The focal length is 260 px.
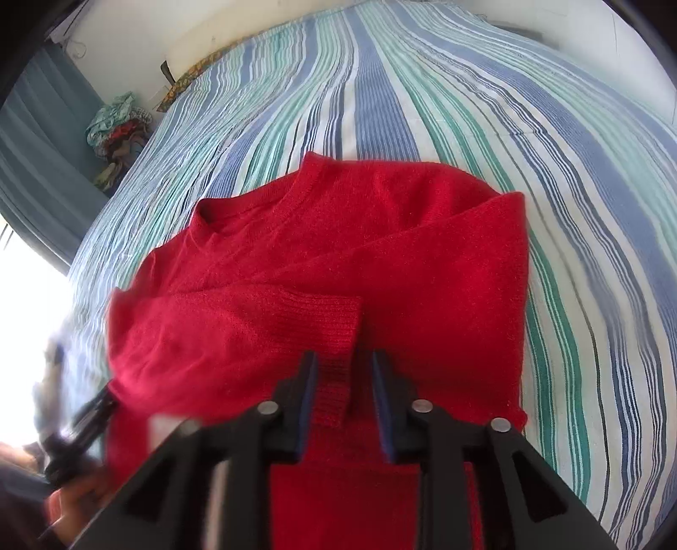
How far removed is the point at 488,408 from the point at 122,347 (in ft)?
1.077

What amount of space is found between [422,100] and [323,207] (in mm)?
183

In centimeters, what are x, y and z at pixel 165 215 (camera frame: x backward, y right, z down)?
(-31.4, -26.0, -11.2)

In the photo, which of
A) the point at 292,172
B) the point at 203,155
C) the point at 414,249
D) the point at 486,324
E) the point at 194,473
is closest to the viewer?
the point at 194,473

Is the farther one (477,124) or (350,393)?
(477,124)

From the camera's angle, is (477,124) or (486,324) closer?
(486,324)

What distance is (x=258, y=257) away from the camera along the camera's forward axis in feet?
0.583

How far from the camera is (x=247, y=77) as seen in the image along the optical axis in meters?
0.785

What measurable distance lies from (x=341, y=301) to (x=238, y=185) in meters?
0.200

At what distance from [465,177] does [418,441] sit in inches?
6.09

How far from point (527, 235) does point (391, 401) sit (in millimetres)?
119

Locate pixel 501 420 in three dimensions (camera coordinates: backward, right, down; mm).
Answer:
(-65, 51, 41)

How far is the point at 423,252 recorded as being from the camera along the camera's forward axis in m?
0.135

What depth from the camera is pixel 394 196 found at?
0.522ft

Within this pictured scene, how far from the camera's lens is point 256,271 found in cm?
17.3

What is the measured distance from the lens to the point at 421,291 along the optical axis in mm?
130

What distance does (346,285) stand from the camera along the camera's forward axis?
142 mm

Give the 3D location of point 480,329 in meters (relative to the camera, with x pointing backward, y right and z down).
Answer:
(-0.110, 0.066, 0.018)

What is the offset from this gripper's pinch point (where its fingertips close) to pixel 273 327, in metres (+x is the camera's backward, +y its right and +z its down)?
(-0.008, -0.037, -0.017)

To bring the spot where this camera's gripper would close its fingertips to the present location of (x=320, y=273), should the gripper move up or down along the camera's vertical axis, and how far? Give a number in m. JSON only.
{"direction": "up", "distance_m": 0.047}

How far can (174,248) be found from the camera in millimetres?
240

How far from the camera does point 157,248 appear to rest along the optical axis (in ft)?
0.829

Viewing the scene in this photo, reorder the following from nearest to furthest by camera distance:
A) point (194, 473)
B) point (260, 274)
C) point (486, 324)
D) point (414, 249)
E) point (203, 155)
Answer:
1. point (194, 473)
2. point (486, 324)
3. point (414, 249)
4. point (260, 274)
5. point (203, 155)

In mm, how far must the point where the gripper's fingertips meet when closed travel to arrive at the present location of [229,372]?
66

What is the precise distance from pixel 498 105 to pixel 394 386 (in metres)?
0.275

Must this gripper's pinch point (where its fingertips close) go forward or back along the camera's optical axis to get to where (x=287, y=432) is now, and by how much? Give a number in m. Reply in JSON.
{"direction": "back", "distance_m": 0.060}
